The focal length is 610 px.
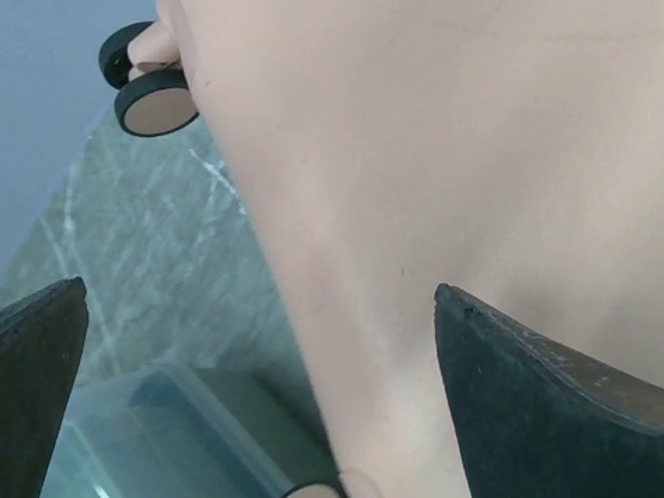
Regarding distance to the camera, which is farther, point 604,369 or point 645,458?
point 604,369

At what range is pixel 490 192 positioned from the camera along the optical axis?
8.83 inches

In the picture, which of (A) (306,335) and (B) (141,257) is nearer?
(A) (306,335)

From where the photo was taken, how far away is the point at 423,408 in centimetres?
23.0

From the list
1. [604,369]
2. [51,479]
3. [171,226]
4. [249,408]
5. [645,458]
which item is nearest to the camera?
[645,458]

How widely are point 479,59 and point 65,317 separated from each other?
17.4 cm

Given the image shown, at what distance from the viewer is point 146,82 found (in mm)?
333

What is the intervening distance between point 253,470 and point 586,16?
299 millimetres

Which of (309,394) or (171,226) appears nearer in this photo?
(309,394)

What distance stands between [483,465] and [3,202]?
60.6cm

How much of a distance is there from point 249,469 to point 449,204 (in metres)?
0.226

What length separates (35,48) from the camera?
20.14 inches

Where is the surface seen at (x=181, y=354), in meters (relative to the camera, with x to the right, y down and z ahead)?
(-0.135, 0.094, 0.537)

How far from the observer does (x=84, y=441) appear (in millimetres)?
328

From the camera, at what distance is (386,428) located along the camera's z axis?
0.777ft

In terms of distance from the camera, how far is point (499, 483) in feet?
0.361

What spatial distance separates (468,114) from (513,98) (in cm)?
1.7

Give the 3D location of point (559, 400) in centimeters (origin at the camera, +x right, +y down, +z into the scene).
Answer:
(3.1, 2.1, 8.7)

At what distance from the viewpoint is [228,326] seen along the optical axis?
1.711ft

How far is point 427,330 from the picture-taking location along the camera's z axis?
23.0 centimetres

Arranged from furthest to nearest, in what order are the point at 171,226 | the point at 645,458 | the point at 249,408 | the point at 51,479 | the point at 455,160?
the point at 171,226 > the point at 249,408 > the point at 51,479 > the point at 455,160 > the point at 645,458

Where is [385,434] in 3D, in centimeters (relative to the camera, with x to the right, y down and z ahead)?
(2.0, 7.1, 23.7)

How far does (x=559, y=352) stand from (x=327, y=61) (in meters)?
0.186
